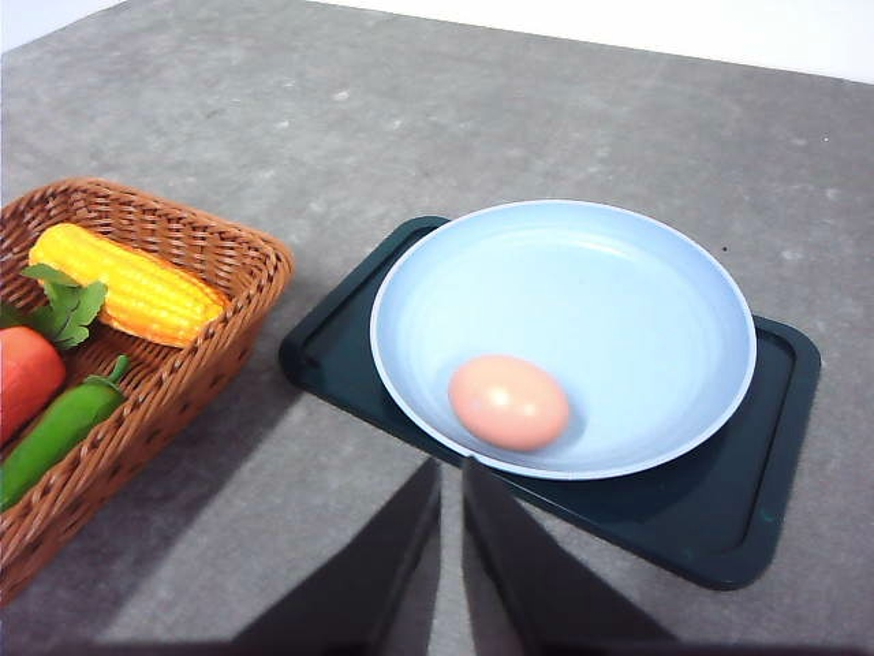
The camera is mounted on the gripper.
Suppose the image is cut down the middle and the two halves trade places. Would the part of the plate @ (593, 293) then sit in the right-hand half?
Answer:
no
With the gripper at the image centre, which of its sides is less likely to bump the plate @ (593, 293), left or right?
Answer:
left
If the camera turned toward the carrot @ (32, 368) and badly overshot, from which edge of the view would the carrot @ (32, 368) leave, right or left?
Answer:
right
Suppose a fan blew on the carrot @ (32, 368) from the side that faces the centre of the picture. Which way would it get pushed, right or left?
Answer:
left
